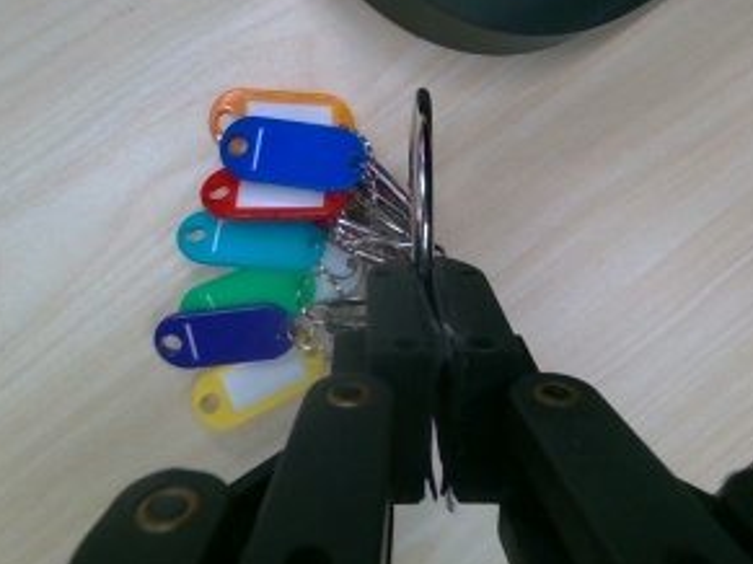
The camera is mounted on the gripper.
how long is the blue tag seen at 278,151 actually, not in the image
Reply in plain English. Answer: Around 4.3 centimeters, longest side.
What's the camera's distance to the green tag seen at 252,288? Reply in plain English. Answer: I'd say 18.6 centimeters.
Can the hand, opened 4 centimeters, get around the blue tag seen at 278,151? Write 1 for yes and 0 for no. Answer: 1
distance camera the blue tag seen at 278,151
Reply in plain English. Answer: Depth: 16.1 centimeters.
